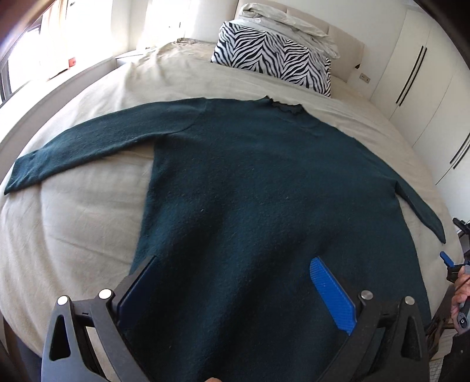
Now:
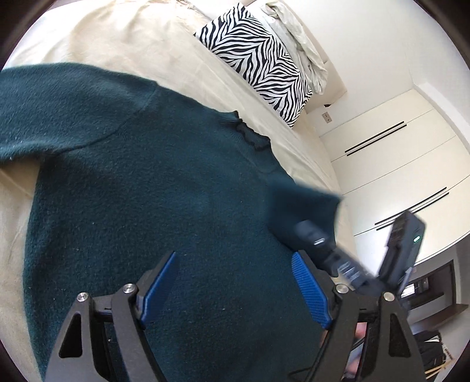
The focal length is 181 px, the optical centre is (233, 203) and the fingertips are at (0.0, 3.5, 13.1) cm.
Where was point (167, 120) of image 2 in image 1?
[221, 113]
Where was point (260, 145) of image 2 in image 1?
[297, 111]
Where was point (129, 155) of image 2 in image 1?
[206, 131]
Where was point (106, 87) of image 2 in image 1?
[176, 107]
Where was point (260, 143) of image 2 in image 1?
[296, 110]
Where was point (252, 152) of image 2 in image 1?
[291, 116]
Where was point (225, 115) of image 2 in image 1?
[259, 100]
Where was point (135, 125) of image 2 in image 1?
[203, 119]
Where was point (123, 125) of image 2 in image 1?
[196, 120]
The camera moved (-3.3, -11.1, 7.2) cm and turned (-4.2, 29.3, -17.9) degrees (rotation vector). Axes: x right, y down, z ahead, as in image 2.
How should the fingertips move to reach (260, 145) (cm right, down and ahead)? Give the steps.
In image 1: (297, 111)
Lens distortion: too large to triangulate
Estimated depth ≈ 32.5 cm
Right of the camera ≈ 5.1 cm
Down from the camera ≈ -10.9 cm
Offset = (right, down, depth) - fingertips = (5.1, -10.9, 32.5) - (0.0, 3.5, 13.1) = (5.1, -14.4, 19.4) cm
Between the fingers? no
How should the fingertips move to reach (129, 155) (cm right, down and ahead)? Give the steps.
In image 1: (206, 131)
Lens distortion: large, but it has little effect on this depth
Corrected for the turn = (206, 131) rotated by (4.2, -29.3, 17.9) degrees = (127, 75)
Disparity in y = 75 - 155 = -80 px
Pixels from centre = 75 - 203 = -128 px
Depth = (focal length * move down - pixels from centre * move ahead) / disparity = (181 * (-11.1) - (-128) * 7.2) / (-80) = (-2009.1 - (-921.6)) / (-80) = -1087.5 / (-80) = 13.6 cm
Right of the camera ≈ -9.1 cm
Down from the camera ≈ -4.2 cm
Offset = (right, down, depth) - fingertips = (-9.1, -4.2, 13.6) - (0.0, 3.5, 13.1) = (-9.1, -7.7, 0.5) cm
Between the fingers? no
